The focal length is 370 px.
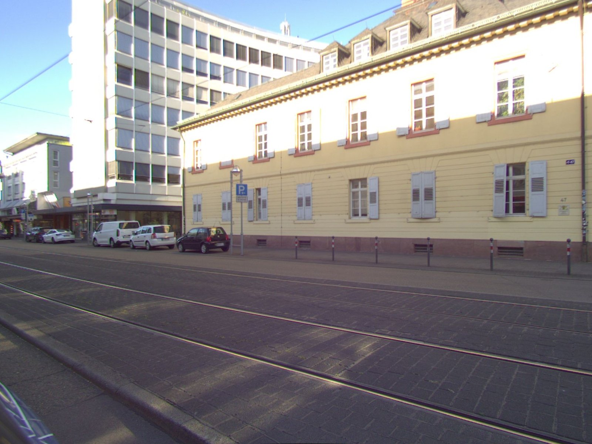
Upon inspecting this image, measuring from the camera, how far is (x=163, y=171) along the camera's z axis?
41.5 meters

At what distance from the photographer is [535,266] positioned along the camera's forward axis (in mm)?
11852

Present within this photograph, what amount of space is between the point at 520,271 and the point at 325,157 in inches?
453

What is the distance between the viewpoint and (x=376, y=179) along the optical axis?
58.5 ft

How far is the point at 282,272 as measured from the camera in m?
12.3

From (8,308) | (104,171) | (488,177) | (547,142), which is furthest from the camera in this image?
(104,171)

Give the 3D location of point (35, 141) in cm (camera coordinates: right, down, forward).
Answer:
(-3930, -1174, 5708)

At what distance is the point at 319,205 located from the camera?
798 inches

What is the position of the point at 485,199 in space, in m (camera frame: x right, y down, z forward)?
(7.66, -0.87, 14.67)

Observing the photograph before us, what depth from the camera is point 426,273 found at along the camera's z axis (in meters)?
11.2

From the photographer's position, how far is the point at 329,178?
64.8 ft

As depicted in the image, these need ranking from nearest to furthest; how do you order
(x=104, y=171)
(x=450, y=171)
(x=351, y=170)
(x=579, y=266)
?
(x=579, y=266), (x=450, y=171), (x=351, y=170), (x=104, y=171)

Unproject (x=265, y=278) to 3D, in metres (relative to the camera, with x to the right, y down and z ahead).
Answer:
(-0.83, 1.50, 10.14)

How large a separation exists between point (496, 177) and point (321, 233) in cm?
910

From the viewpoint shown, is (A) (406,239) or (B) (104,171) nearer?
(A) (406,239)

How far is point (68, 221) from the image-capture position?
5290 centimetres

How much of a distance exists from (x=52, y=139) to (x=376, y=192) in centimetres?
5572

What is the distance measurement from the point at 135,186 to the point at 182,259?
24.7 meters

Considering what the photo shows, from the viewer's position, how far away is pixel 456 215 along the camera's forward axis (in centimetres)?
1544

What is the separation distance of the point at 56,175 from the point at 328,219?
157 feet

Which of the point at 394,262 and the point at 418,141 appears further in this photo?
the point at 418,141

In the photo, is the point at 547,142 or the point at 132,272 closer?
the point at 132,272

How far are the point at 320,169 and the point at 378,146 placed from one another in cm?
354
